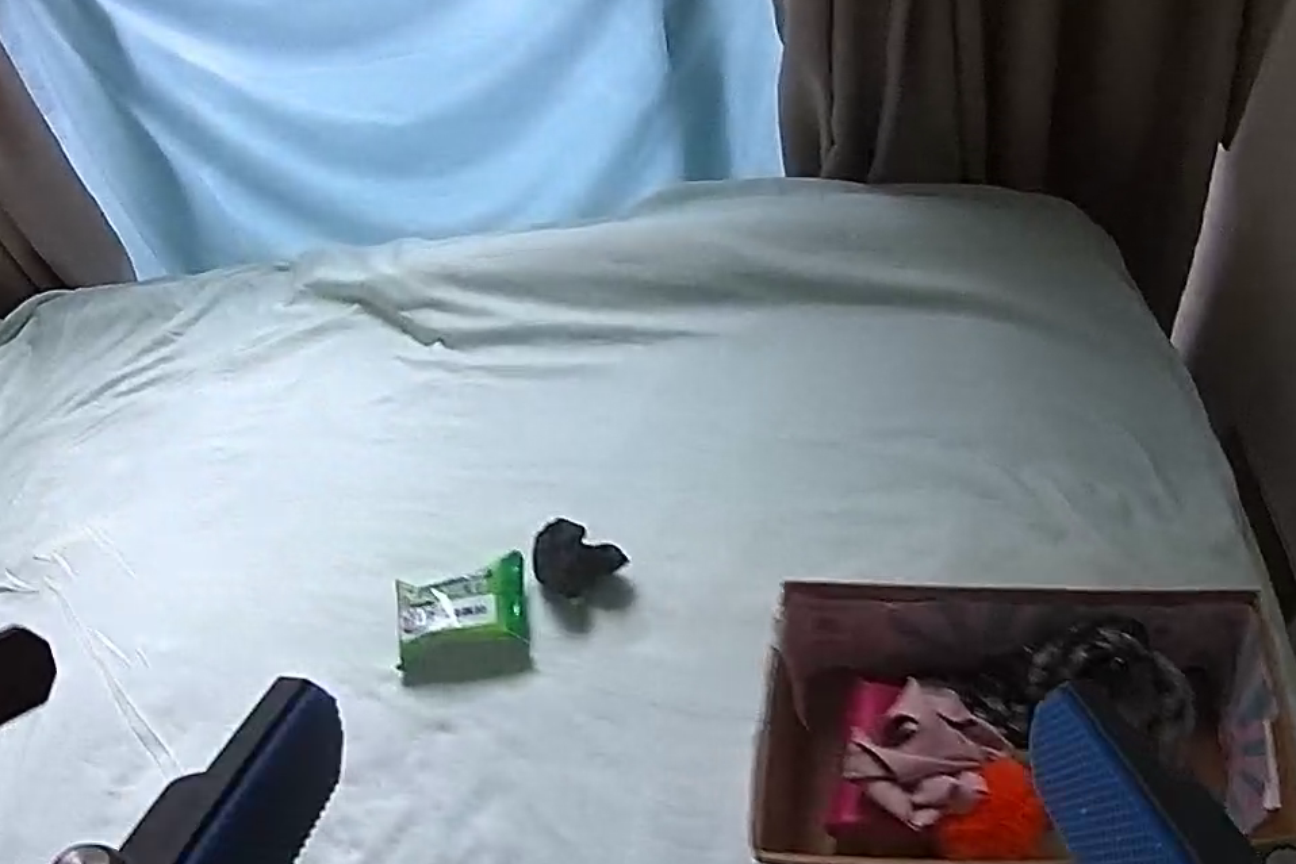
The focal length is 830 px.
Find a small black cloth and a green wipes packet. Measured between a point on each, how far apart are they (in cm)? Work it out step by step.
Small black cloth: at (578, 561), depth ≈ 60.4 cm
Green wipes packet: at (460, 615), depth ≈ 58.0 cm
Offset across the image ≈ 9.2 cm
Depth offset = 60.4 - 58.0 = 2.4 cm
Total distance = √(offset across the image² + depth offset²) = √(9.2² + 2.4²) = 9.5 cm
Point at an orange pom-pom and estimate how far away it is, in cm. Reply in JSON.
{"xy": [994, 802], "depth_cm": 39.9}
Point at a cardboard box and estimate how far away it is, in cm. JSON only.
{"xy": [774, 802], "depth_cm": 42.6}
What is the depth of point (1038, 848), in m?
0.390
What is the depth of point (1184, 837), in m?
0.070
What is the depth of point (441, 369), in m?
0.802
